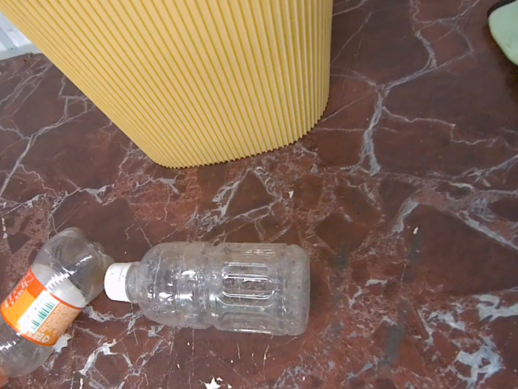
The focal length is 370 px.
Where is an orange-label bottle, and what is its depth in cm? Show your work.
Location: (34, 310)
Edge pixels: (12, 291), (64, 332)
Span in the image = sqrt((64 - 12)^2 + (332 - 291)^2) = 66 px
Actual span: about 5.3 cm
Depth = focal length * actual span / span in the image = 370 * 5.3 / 66 = 29.7 cm
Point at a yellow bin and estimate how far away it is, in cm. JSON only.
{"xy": [176, 9], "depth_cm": 19.9}
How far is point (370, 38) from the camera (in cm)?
35.2
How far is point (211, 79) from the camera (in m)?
0.253
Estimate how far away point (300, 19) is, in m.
0.229
